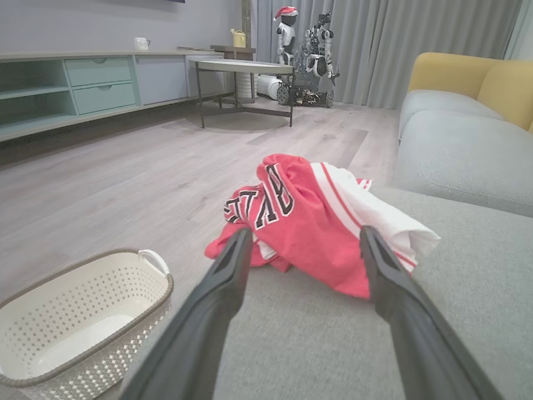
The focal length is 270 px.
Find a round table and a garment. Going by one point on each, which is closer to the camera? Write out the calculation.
Round table: pixel (242, 70), depth ≈ 187.1 cm
Garment: pixel (308, 221), depth ≈ 26.5 cm
Depths: 26.5 < 187.1
Answer: garment
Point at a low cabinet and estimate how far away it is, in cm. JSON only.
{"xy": [59, 95], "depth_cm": 147.0}
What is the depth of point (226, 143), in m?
1.84
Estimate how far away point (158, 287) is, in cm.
61.4
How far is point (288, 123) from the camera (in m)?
2.46
